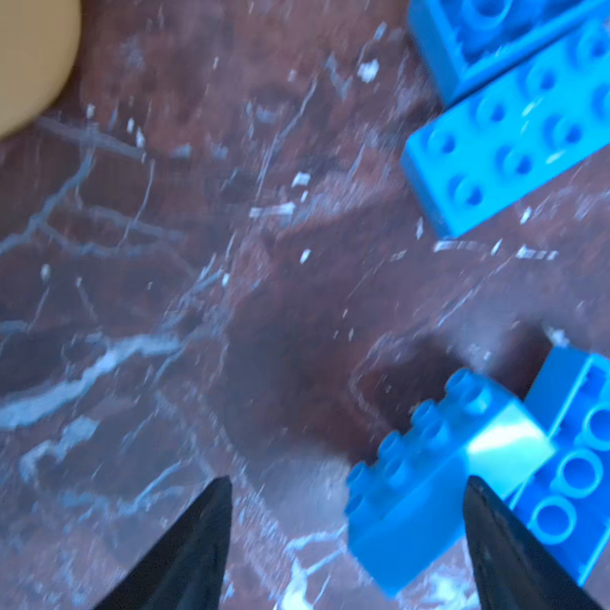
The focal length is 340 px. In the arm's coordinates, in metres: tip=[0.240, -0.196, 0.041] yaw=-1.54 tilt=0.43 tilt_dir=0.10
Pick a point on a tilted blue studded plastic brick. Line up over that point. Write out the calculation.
Tilted blue studded plastic brick: at (415, 476)
Spot straight below the gripper: (346, 443)
Offset right in the image ≈ 0.021 m
Offset up in the image ≈ 0.003 m
Image right, in the arm's axes = (cos(yaw), sin(yaw)) = (cos(-1.54), sin(-1.54)) = (0.031, -1.000)
Image up, in the arm's axes = (-sin(yaw), cos(yaw)) = (1.000, 0.031)
Move = offset right × image right + offset up × image up = 0.021 × (0.031, -1.000) + 0.003 × (1.000, 0.031) = (0.004, -0.021) m
Target = tip + move = (0.240, -0.196) + (0.004, -0.021) = (0.244, -0.217) m
Distance to move = √(0.004² + (-0.021)²) = 0.021 m
Lined up already (within 0.02 m)? 0.021 ≥ 0.02, so no
